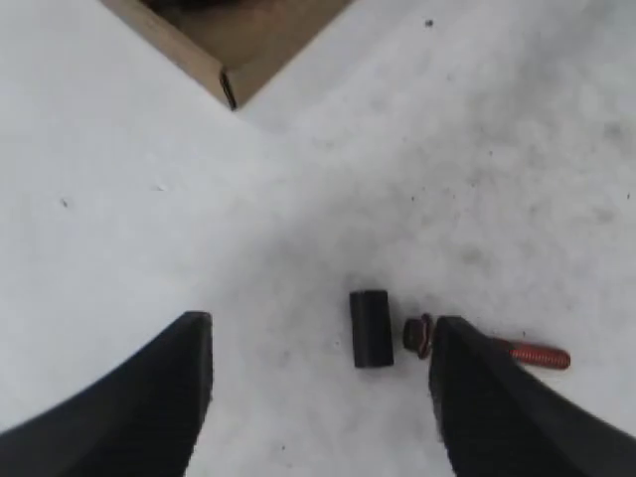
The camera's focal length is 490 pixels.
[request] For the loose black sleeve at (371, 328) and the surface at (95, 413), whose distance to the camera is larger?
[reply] Of the loose black sleeve at (371, 328) and the surface at (95, 413), the one sitting further away is the loose black sleeve at (371, 328).
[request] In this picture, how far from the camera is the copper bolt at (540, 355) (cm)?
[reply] The camera depth at the copper bolt at (540, 355) is 22.8 centimeters.
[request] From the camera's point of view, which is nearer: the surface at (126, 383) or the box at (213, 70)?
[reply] Of the surface at (126, 383) and the box at (213, 70), the lower depth value goes to the surface at (126, 383).
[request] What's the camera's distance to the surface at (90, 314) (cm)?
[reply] The distance from the camera to the surface at (90, 314) is 23.4 centimeters.
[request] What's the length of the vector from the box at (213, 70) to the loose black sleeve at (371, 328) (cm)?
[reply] The loose black sleeve at (371, 328) lies at a distance from the box at (213, 70) of about 13.9 centimeters.
